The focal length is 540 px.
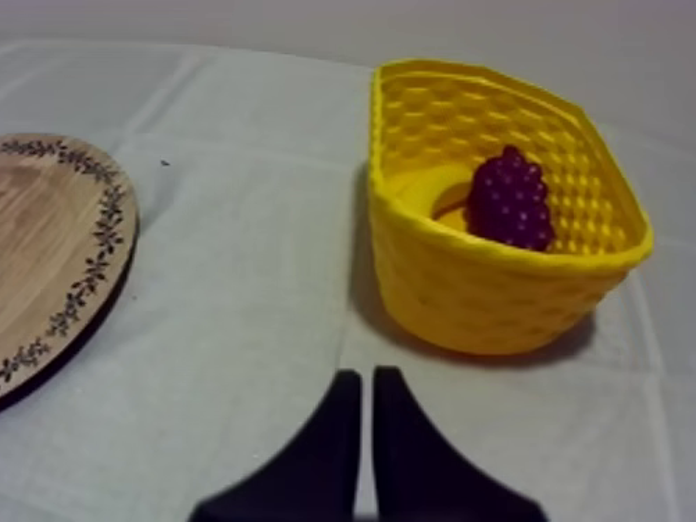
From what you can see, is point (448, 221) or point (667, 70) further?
point (667, 70)

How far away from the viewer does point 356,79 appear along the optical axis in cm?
58.4

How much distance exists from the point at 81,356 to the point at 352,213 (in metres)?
0.227

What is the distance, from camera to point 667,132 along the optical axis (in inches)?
23.68

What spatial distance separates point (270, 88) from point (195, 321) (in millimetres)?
310

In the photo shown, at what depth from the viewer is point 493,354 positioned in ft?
1.078

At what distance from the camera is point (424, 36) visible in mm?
582

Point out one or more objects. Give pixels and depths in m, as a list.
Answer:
- basket (491, 297): 0.280 m
- board (4, 235): 0.355 m

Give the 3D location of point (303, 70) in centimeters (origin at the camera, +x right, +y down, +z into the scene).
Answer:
(-5.2, -21.6, 58.4)

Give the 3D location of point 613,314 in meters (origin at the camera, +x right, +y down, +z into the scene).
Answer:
(0.203, 0.041, 0.378)

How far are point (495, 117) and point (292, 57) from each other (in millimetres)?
285

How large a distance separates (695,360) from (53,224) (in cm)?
50.6

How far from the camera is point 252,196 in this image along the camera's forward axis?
419mm

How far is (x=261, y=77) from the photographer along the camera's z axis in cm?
56.4

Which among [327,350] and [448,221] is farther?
[448,221]

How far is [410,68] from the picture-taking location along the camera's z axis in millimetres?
394

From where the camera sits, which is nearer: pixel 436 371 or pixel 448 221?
pixel 436 371

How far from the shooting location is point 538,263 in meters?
0.255
